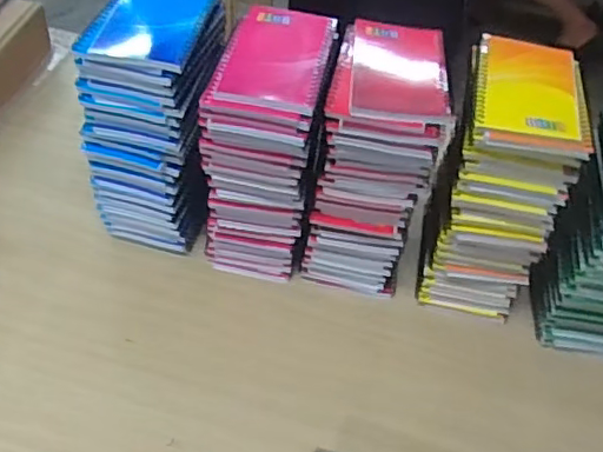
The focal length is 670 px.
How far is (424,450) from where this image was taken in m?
0.598

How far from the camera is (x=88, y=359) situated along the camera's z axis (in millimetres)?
625

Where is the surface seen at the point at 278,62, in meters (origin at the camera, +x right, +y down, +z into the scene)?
(-0.020, -0.139, 0.576)

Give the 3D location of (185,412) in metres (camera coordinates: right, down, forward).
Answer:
(-0.104, 0.167, 0.601)

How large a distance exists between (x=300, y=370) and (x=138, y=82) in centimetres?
30.8

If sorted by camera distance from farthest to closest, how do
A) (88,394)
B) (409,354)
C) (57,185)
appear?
1. (57,185)
2. (409,354)
3. (88,394)

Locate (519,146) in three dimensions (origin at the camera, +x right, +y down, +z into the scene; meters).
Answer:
(0.175, -0.064, 0.541)

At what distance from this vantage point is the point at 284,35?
1.996 ft

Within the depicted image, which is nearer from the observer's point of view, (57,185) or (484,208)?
(484,208)

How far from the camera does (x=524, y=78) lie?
1.916 feet

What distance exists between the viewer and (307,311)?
0.703 meters

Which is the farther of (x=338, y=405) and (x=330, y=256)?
(x=330, y=256)

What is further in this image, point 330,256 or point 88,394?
point 330,256

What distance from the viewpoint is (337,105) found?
55.3 cm

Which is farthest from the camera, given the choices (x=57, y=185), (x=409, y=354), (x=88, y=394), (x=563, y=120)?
(x=57, y=185)

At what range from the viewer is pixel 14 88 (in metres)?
0.902

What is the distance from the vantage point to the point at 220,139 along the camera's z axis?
57.9 cm

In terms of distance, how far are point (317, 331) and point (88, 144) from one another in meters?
0.295

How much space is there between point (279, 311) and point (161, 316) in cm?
12.0

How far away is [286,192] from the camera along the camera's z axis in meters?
0.617

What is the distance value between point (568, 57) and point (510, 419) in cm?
33.6

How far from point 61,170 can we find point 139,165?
0.209m

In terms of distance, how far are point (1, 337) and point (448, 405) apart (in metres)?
0.426
